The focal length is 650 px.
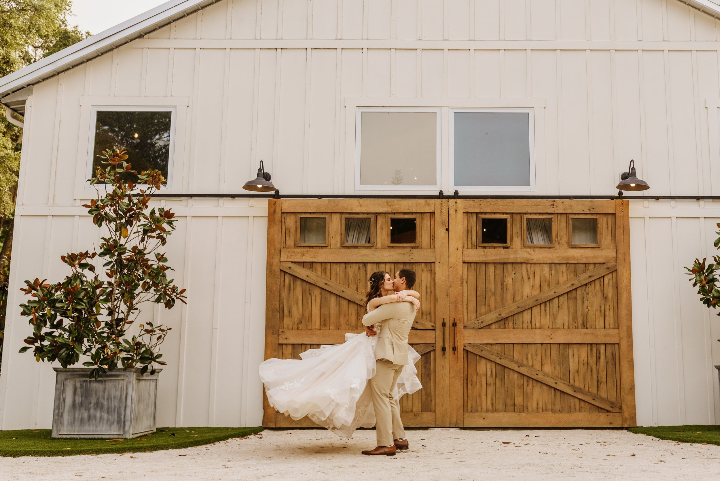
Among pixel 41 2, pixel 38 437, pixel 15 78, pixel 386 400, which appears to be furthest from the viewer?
pixel 41 2

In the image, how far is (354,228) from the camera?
7762mm

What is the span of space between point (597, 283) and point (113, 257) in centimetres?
547

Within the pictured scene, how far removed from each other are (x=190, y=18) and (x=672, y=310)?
6845 mm

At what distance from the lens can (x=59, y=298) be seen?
6707mm

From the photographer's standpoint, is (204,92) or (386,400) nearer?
(386,400)

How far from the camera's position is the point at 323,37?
26.6 feet

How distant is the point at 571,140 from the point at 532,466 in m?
4.24

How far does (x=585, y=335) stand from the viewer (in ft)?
24.5

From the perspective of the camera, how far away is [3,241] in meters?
17.2

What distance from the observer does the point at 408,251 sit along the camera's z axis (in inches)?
300

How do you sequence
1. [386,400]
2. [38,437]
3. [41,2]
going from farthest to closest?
1. [41,2]
2. [38,437]
3. [386,400]

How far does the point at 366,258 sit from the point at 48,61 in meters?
4.57

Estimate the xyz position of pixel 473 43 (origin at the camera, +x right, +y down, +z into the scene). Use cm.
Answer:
(140, -243, 804)

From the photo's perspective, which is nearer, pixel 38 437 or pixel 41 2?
pixel 38 437

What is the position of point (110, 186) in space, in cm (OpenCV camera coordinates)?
(-304, -66, 793)

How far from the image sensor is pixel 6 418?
7508 mm

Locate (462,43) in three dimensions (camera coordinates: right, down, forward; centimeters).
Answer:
(128, -244, 804)

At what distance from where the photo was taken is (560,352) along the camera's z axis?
7484 millimetres

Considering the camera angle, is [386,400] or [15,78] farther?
[15,78]

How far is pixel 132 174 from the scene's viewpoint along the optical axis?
8.09 m

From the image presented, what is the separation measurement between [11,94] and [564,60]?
690cm

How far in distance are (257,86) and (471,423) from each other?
15.6ft
